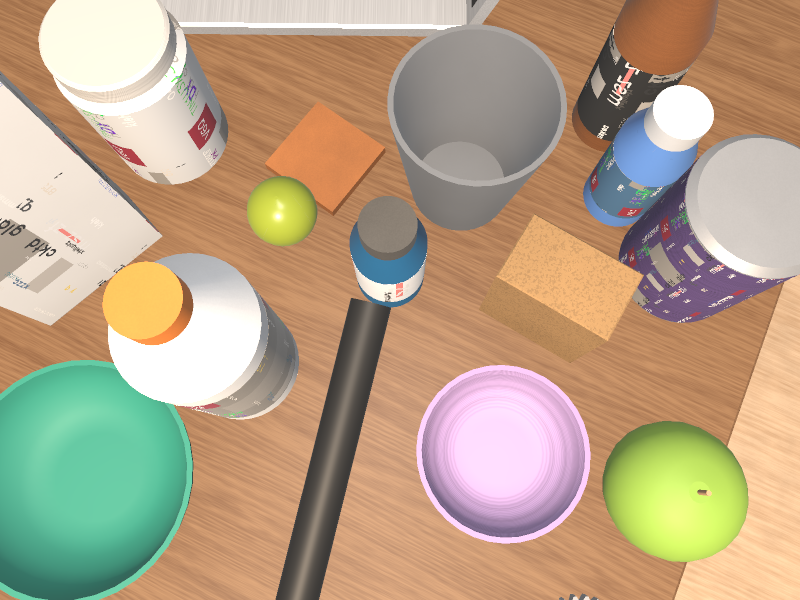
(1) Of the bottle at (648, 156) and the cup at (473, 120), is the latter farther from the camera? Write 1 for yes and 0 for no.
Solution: 1
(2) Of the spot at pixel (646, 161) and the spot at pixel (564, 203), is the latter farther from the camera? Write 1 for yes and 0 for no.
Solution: 1
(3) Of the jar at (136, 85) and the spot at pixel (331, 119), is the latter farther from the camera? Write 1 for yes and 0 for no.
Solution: 1
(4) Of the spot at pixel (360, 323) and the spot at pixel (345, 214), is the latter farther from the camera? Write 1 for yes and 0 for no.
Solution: 1
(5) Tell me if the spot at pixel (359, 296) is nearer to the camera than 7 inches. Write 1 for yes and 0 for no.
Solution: 0
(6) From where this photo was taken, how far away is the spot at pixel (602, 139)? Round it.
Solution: 17 inches or so.
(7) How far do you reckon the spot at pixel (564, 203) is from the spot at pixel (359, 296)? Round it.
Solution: It's about 6 inches.
